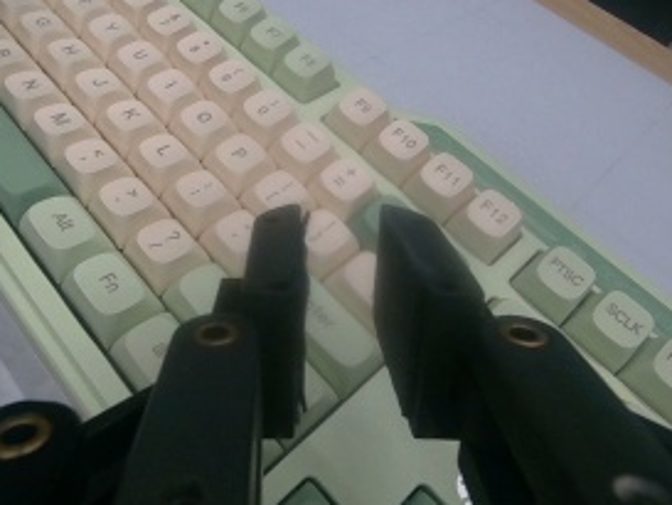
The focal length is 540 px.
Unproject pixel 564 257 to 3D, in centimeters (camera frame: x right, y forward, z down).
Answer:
(6.7, 16.3, 0.1)

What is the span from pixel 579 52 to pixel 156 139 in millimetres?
271

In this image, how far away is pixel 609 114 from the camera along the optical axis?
0.293 meters

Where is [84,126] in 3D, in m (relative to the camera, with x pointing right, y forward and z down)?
(-0.078, 0.160, -0.039)

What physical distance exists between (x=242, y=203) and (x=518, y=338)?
0.104 meters

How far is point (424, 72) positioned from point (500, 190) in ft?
0.375

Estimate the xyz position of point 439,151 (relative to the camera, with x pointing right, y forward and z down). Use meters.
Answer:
(0.035, 0.187, -0.035)

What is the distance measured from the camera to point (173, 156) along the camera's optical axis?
0.525ft

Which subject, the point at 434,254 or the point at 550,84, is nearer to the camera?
the point at 434,254

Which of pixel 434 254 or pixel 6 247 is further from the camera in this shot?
pixel 6 247

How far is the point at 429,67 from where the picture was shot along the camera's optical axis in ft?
0.913

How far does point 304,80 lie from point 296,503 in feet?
0.445

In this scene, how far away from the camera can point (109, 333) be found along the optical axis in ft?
0.424

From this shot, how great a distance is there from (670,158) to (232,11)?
0.229m

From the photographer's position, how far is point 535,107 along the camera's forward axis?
28.0 centimetres

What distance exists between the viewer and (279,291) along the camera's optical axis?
0.081 m

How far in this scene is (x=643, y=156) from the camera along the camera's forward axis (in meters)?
0.277

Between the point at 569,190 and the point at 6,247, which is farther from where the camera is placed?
the point at 569,190

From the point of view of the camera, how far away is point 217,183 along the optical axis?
158mm

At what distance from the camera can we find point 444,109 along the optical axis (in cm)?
26.0

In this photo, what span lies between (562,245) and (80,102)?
164mm

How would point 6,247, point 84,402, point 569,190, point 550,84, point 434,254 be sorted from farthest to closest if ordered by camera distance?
point 550,84 > point 569,190 > point 6,247 > point 84,402 > point 434,254

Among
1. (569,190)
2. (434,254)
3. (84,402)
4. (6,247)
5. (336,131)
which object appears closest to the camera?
(434,254)
